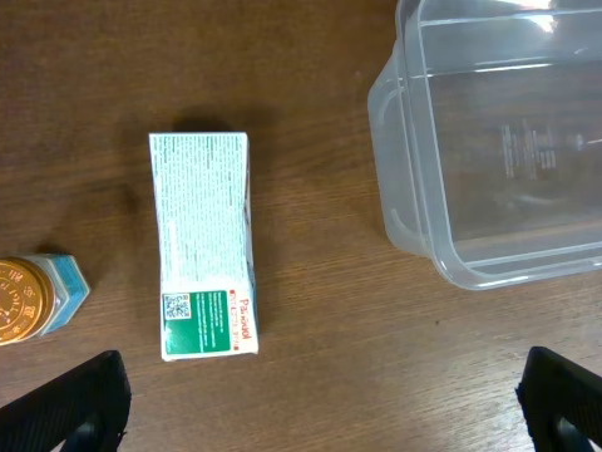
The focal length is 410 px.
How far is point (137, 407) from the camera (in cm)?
23.6
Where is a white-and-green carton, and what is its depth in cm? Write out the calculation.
Location: (205, 245)
Edge pixels: (198, 133), (211, 357)
Apparent size = sqrt((211 - 198)^2 + (357 - 133)^2) = 224 px
Real size: about 11.9 cm
Depth = focal length * real size / apparent size = 410 * 11.9 / 224 = 21.8 cm
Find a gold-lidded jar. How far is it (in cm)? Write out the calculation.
Location: (1, 301)
Edge pixels: (9, 256), (27, 338)
Apparent size = sqrt((27 - 9)^2 + (338 - 256)^2) = 84 px
Real size: about 3.8 cm
Depth = focal length * real size / apparent size = 410 * 3.8 / 84 = 18.5 cm
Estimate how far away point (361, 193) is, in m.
0.26
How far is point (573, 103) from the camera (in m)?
0.29
